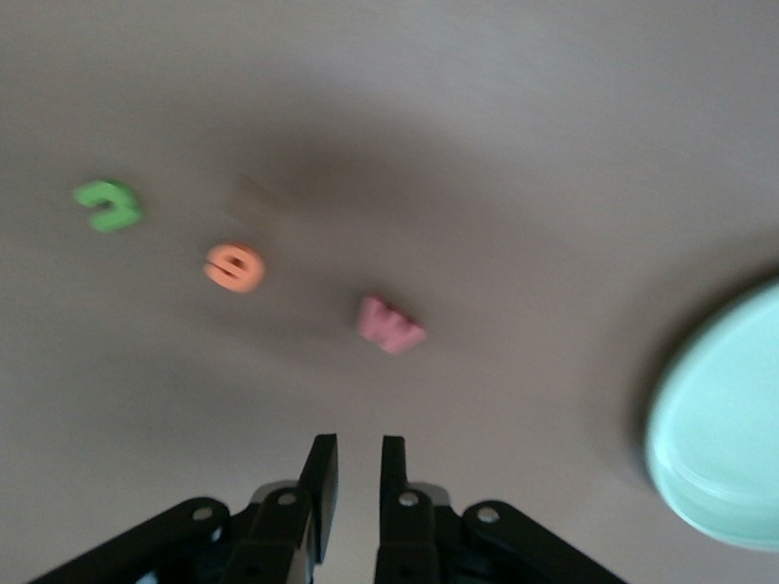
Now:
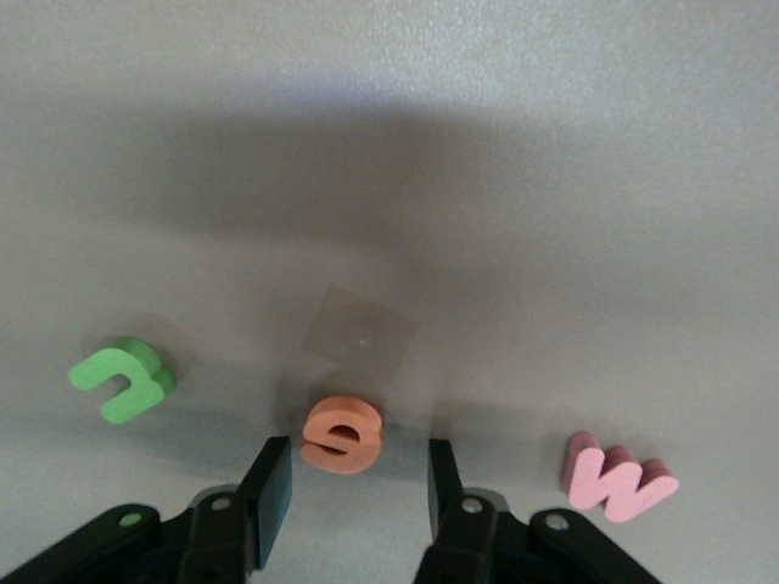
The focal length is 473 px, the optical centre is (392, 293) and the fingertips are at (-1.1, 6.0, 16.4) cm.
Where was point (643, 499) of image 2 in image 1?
[404, 339]
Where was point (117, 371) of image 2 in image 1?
[107, 196]
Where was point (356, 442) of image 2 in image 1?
[244, 271]
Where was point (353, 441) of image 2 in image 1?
[242, 270]
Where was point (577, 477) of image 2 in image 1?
[367, 317]
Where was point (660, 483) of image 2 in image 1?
[415, 331]
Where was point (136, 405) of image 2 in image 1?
[116, 222]
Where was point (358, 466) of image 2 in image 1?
[244, 288]
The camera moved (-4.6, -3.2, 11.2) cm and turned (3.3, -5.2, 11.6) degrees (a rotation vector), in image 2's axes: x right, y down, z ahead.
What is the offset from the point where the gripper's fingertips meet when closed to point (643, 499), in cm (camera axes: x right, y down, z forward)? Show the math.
Same point in image 1: (404, 339)
Lens distortion: small
Without the rotation = (404, 339) rotated by (-3.3, 5.2, -11.6) degrees = (459, 359)
Disparity in x = 459 - 643 = -184 px
Pixels from centre = 459 - 392 = 67 px
Depth = (focal length × move right - pixels from centre × move ahead) / disparity = (473 × (-4.6) - 67 × 11.2) / (-184) = (-2175.8 - 750.4) / (-184) = -2926.2 / (-184) = 15.9 cm
Right of the camera = (x - centre x) × depth / focal length = (643 - 392) × 15.9 / 473 = 8.4 cm
Down from the camera = (y - centre y) × depth / focal length = (499 - 293) × 15.9 / 473 = 6.9 cm
From the fingertips = (right, down, depth) - fingertips = (8.4, 6.9, 15.9) - (-1.1, 6.0, 16.4) = (9.5, 0.9, -0.5) cm
If I closed now, would that point be between the fingertips? no
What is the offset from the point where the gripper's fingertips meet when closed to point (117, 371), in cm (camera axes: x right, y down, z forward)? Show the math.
Same point in image 1: (107, 196)
Lens distortion: small
Without the rotation = (107, 196) rotated by (-3.3, 5.2, -11.6) degrees = (154, 280)
Disparity in y = 280 - 371 = -91 px
Pixels from centre = 280 - 293 = -13 px
Depth = (focal length × move down - pixels from centre × move ahead) / disparity = (473 × (-3.2) - (-13) × 11.2) / (-91) = (-1513.6 - (-145.6)) / (-91) = -1368 / (-91) = 15.0 cm
Right of the camera = (x - centre x) × depth / focal length = (117 - 392) × 15.0 / 473 = -8.7 cm
Down from the camera = (y - centre y) × depth / focal length = (371 - 293) × 15.0 / 473 = 2.5 cm
From the fingertips = (right, down, depth) - fingertips = (-8.7, 2.5, 15.0) - (-1.1, 6.0, 16.4) = (-7.6, -3.5, -1.4) cm
If I closed now, would that point be between the fingertips? no
